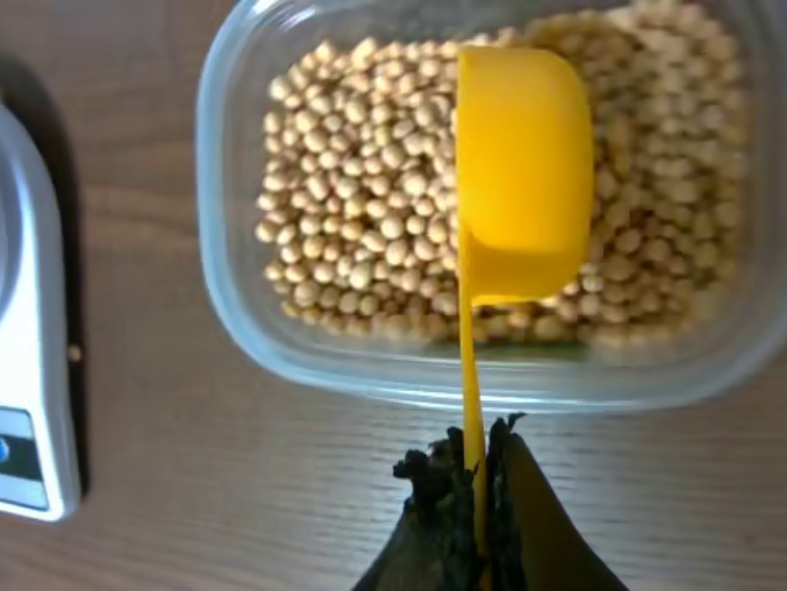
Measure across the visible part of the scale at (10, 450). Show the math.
Actual size ≈ 20.1 cm
Edge pixels: (13, 117), (13, 513)
Size in pixels = 513 - 117 = 396 px
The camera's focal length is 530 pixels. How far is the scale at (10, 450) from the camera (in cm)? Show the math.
Depth = focal length * actual size / size in pixels = 530 * 20.1 / 396 = 26.9 cm
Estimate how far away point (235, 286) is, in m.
0.157
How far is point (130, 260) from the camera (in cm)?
25.9
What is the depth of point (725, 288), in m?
0.133
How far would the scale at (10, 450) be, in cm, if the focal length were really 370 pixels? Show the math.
Depth = focal length * actual size / size in pixels = 370 * 20.1 / 396 = 18.8 cm
